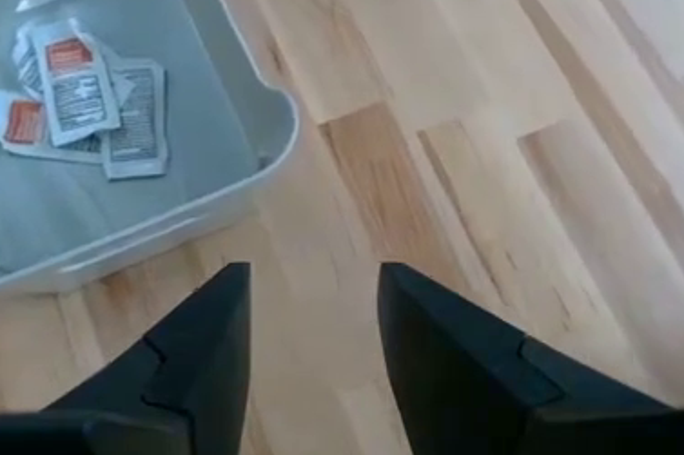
**Question:** which way to nudge the arm for the white packet at pixel column 80, row 100, left or right
**Answer:** Left

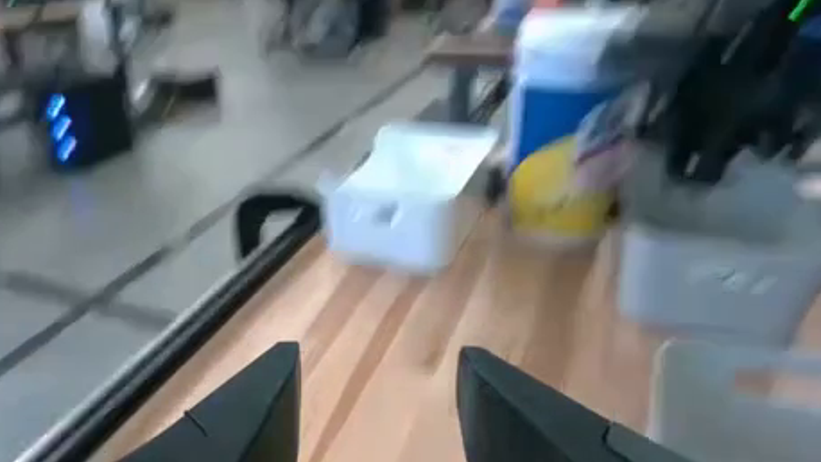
**Question:** which way to nudge the arm for the white box at pixel column 734, row 253, left or right
**Answer:** Right

